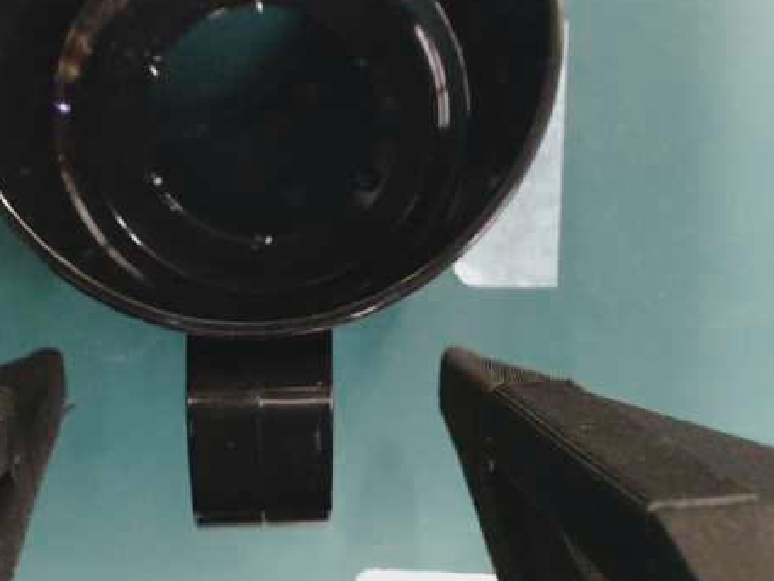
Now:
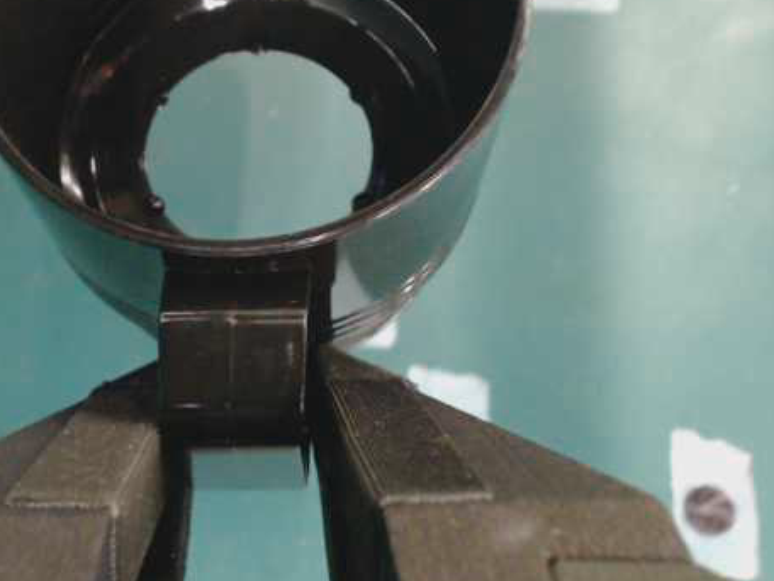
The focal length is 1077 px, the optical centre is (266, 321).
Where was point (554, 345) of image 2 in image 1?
out of view
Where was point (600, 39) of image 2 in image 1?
out of view
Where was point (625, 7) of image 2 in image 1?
out of view
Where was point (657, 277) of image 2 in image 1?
out of view
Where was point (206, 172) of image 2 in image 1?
out of view
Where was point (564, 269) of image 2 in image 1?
out of view
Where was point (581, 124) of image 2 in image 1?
out of view
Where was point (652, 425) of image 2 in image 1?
out of view
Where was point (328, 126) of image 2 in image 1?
out of view
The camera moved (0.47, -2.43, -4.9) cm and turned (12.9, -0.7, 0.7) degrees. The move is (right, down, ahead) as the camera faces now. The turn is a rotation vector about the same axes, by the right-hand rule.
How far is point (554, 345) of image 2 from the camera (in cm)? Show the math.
Match in image 1: out of view, so can't triangulate
Depth ~ 24.4 cm
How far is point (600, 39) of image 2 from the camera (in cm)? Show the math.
Match in image 1: out of view, so can't triangulate
Depth ~ 26.3 cm
